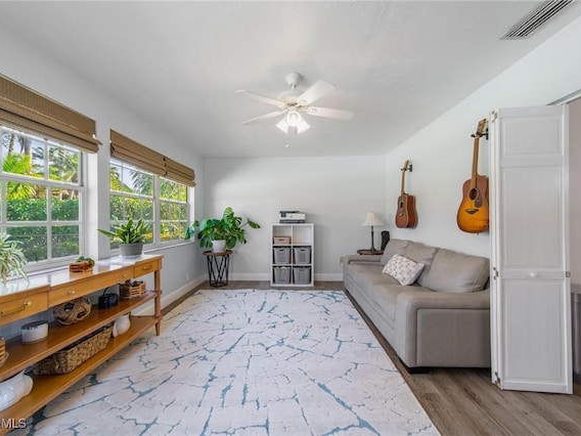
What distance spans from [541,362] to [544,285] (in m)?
0.54

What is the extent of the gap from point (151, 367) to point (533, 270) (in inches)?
117

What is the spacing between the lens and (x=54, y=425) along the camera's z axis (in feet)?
4.73

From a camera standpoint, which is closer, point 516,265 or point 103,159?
point 516,265

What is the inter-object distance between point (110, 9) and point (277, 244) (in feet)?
12.2

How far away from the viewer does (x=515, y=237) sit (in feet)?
6.05

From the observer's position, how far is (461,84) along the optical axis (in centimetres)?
237

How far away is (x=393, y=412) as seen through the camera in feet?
5.25

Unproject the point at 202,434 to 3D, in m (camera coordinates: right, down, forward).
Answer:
(-0.50, 1.23, 1.41)

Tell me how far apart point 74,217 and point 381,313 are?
311cm

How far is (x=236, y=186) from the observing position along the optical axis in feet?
16.4

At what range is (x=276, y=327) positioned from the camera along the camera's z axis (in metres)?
2.81

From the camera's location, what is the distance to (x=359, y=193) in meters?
4.97

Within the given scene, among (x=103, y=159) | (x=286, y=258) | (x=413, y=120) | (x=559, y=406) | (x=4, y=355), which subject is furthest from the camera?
(x=286, y=258)

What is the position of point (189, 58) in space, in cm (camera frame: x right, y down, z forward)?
(-78, -122, 191)

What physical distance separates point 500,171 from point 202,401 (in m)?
2.62

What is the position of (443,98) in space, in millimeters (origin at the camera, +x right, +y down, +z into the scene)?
(1570, -1229, 2646)

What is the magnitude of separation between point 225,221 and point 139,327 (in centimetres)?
242

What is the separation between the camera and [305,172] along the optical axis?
5.00 metres

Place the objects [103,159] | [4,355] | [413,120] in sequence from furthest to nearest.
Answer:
1. [413,120]
2. [103,159]
3. [4,355]

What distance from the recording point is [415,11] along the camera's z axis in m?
1.53

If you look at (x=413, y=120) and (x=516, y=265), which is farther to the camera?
(x=413, y=120)

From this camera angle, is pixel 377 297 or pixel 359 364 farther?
pixel 377 297
